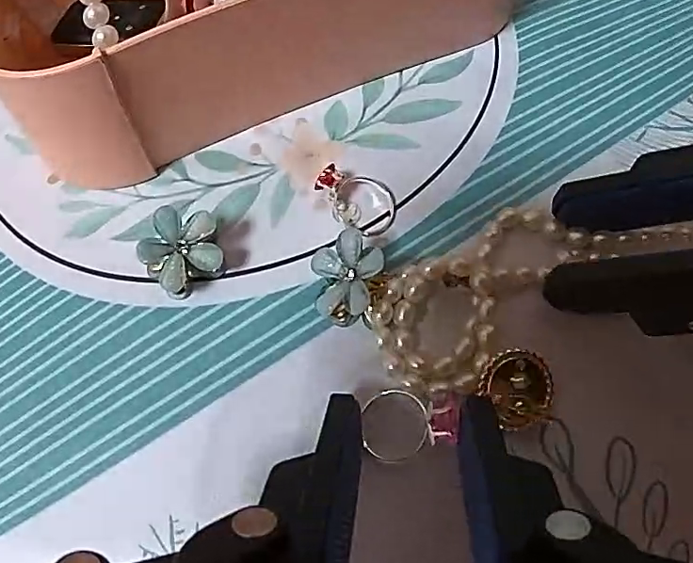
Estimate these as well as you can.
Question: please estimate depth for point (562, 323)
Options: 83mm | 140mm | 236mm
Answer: 140mm

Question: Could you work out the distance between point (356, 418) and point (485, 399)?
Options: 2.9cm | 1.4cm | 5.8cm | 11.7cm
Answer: 2.9cm

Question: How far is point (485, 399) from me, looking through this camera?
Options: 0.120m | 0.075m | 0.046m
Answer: 0.120m

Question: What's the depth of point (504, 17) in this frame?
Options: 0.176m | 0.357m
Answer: 0.176m

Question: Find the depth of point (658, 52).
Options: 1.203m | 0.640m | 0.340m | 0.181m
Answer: 0.181m

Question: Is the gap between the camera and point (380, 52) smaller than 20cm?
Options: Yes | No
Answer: Yes

